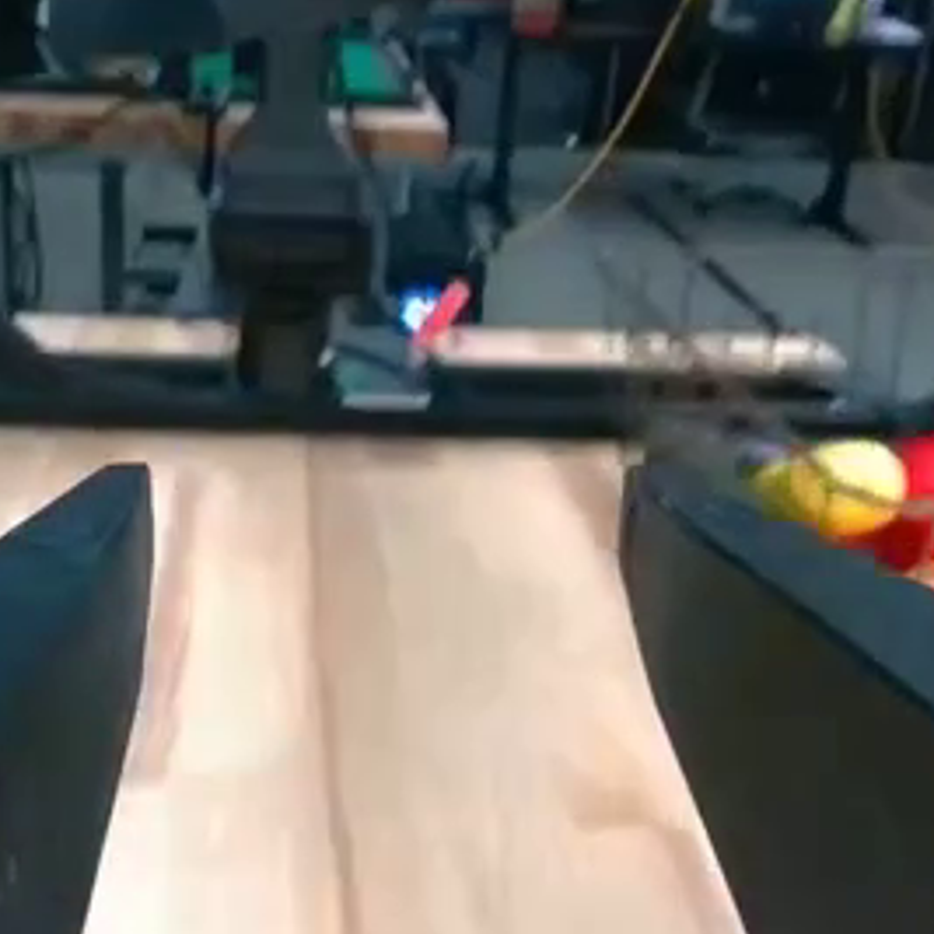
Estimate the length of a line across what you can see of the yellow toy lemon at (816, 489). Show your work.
Actual size ≈ 6.5 cm
Edges: (753, 489), (904, 489)
Apparent size = 904 - 753 = 151 px
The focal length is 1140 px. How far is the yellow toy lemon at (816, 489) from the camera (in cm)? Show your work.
Depth = focal length * actual size / apparent size = 1140 * 6.5 / 151 = 49.1 cm
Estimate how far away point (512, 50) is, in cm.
397.4
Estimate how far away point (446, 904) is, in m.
0.350
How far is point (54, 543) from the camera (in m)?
0.085
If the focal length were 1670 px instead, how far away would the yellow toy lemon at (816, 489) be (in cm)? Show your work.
Depth = focal length * actual size / apparent size = 1670 * 6.5 / 151 = 71.9 cm
